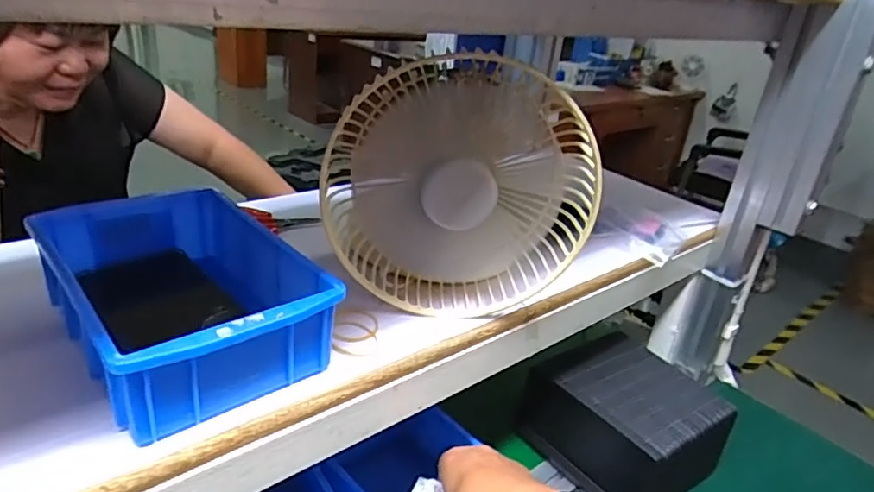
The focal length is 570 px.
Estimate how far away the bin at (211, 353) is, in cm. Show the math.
Endpoints: (92, 376), (333, 275)
Physical size ~ 17.4 cm
Size in the image = sqrt((333 - 92)**2 + (376 - 275)**2) = 261 px
Distance from the camera = focal length * physical size / size in the image = 570 * 17.4 / 261 = 38.0 cm
